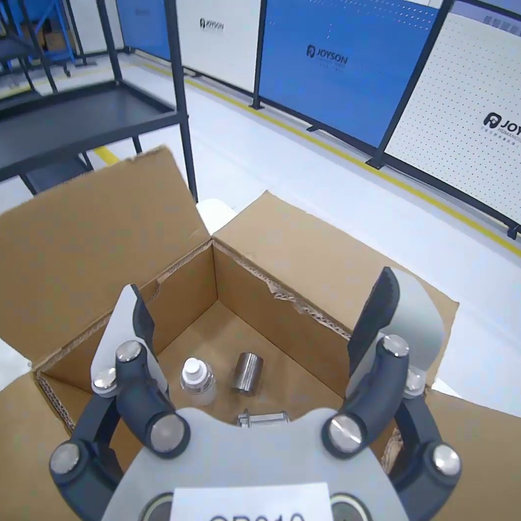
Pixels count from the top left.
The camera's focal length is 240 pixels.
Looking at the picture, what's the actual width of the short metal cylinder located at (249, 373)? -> Something like 3.7cm.
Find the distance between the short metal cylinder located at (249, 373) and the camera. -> The depth is 33.2cm.
